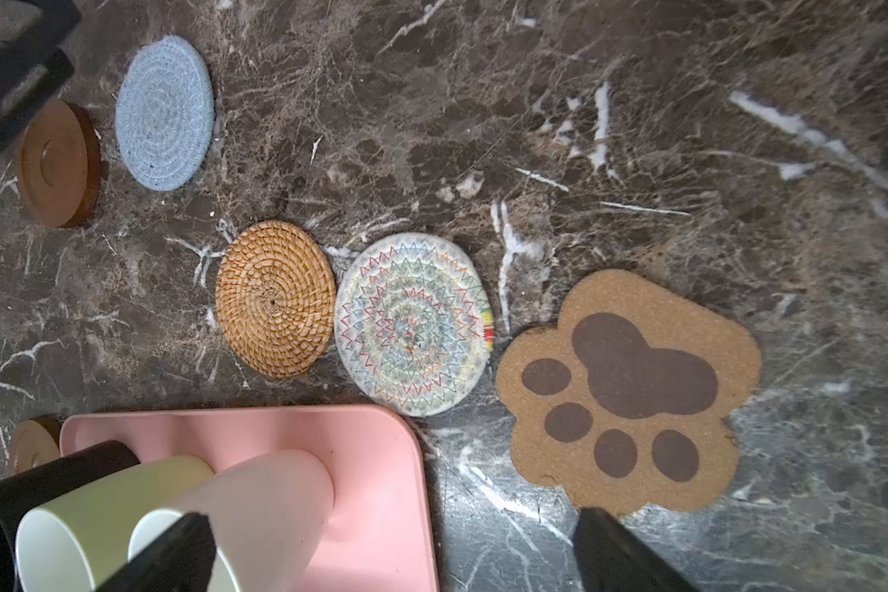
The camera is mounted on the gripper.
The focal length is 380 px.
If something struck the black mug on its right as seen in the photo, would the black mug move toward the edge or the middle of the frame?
the edge
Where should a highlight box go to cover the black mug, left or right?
left
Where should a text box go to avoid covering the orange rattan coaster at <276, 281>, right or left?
right
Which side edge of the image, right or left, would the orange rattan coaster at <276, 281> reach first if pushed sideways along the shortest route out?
left
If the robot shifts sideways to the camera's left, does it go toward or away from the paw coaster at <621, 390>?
away from
